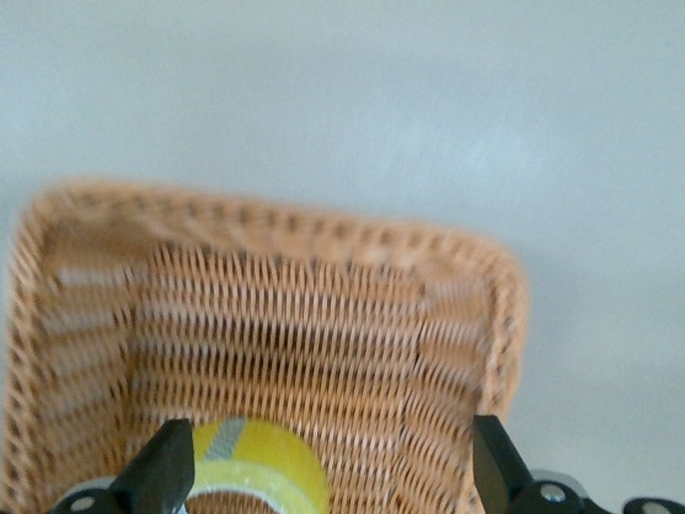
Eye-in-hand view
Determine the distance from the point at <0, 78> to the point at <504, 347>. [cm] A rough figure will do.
31 cm
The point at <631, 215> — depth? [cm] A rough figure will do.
28 cm
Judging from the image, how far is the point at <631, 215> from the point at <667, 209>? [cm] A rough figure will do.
2 cm
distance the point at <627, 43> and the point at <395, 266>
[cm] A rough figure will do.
19 cm
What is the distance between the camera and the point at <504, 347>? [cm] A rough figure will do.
23 cm
